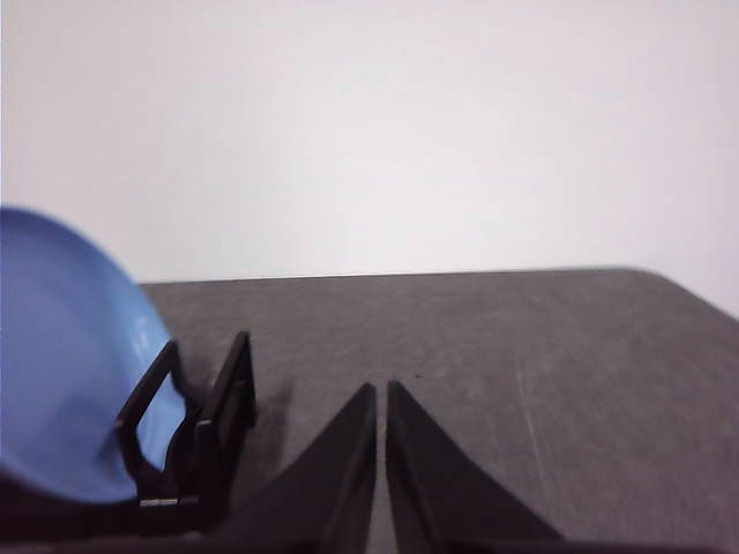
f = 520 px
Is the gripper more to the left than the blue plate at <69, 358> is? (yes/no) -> No.
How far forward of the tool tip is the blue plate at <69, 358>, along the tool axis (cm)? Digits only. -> 19.9
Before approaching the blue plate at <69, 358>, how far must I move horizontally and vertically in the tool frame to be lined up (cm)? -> 20.5 to the left, 10.5 down
